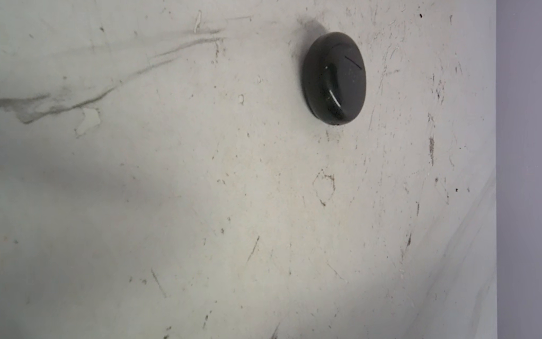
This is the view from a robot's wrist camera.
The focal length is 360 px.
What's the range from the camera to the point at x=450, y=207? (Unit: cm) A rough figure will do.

The point at x=450, y=207 sits about 44 cm away.

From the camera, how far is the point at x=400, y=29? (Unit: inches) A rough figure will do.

I'd say 13 in.

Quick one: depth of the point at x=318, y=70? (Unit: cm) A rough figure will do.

It's 20 cm away.

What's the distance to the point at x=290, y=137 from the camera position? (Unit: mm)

The point at x=290, y=137 sits about 201 mm away.

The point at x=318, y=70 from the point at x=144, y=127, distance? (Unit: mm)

Around 108 mm.

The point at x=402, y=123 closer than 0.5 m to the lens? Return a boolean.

true

